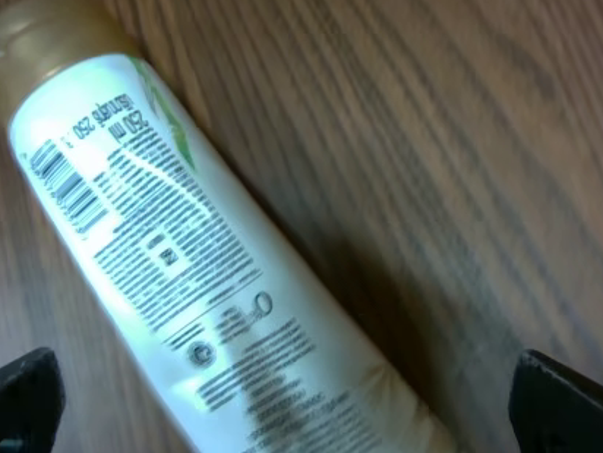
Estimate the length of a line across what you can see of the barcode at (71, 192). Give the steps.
Physical size ≈ 2.5 cm
Edge pixels: (40, 150), (94, 223)
Size in pixels = √((94 - 40)² + (223 - 150)²) = 91 px
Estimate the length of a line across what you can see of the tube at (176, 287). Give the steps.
Physical size ≈ 5.0 cm
Edge pixels: (120, 333), (263, 216)
Size in pixels = √((263 - 120)² + (333 - 216)²) = 185 px
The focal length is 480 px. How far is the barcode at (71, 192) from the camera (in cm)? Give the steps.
Depth = focal length · physical size / size in pixels = 480 · 2.5 / 91 = 13.2 cm
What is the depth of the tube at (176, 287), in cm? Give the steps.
Depth = focal length · physical size / size in pixels = 480 · 5.0 / 185 = 13.0 cm
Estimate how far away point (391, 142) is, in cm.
16.5
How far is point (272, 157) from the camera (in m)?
0.169
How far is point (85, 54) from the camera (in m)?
0.131
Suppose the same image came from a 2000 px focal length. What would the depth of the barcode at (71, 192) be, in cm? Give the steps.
Depth = focal length · physical size / size in pixels = 2000 · 2.5 / 91 = 54.9 cm
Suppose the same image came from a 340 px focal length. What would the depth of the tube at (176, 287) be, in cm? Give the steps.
Depth = focal length · physical size / size in pixels = 340 · 5.0 / 185 = 9.2 cm
